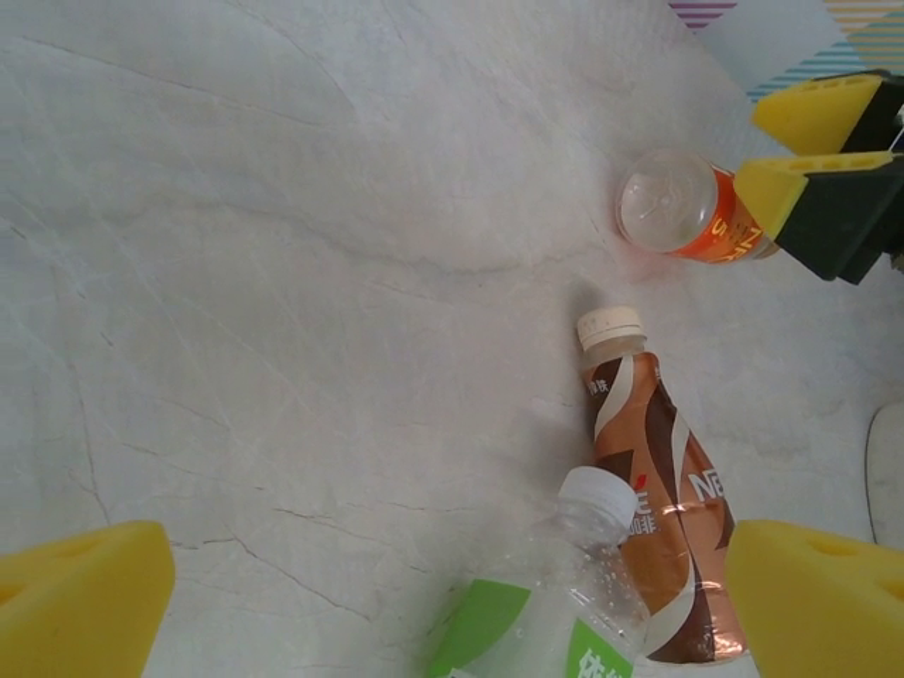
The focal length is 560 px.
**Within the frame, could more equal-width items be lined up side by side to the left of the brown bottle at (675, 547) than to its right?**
Yes.

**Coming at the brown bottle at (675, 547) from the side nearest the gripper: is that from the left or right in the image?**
Left.

